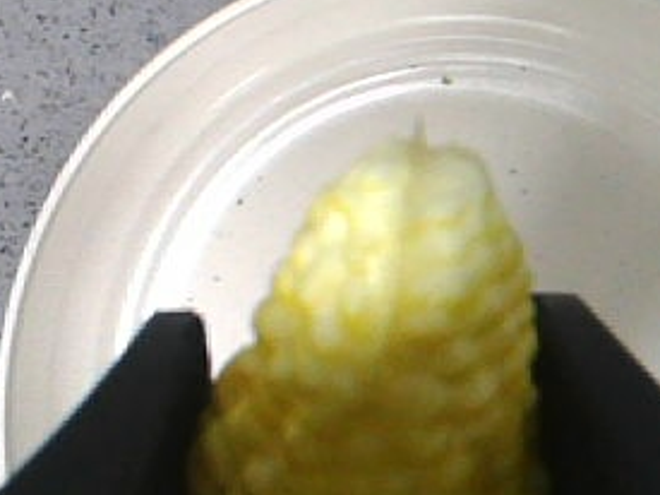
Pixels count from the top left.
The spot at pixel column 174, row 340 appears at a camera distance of 108 millimeters.
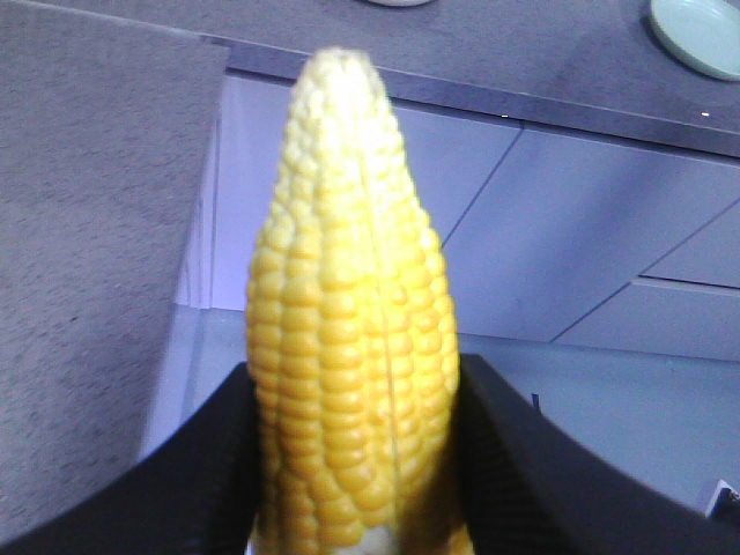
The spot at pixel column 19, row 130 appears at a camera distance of 499 millimeters.
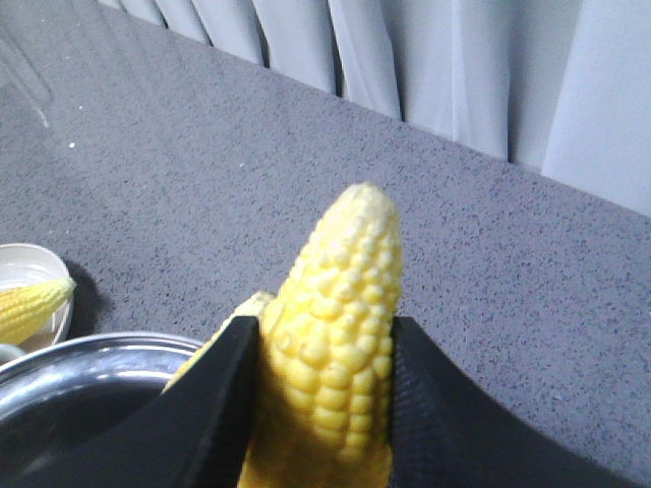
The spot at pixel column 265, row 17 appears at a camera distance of 546 millimeters.
